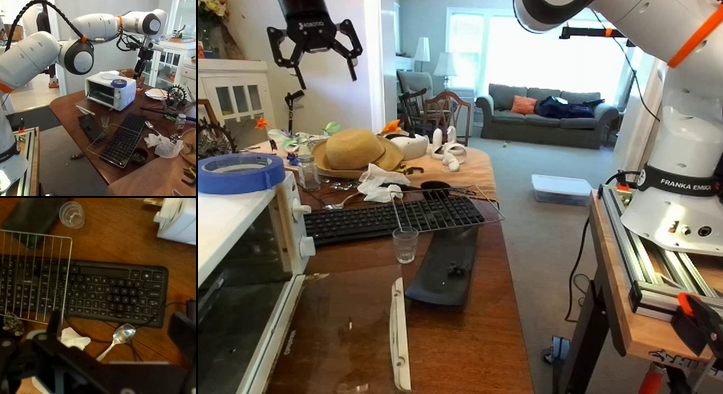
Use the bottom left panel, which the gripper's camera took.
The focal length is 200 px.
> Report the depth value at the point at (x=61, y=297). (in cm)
48.4 cm
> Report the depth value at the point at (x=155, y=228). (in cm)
45.4 cm
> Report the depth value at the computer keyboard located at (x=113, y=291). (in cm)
46.0 cm
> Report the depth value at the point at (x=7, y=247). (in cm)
49.5 cm
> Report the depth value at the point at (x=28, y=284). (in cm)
48.8 cm
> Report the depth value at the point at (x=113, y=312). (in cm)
46.3 cm
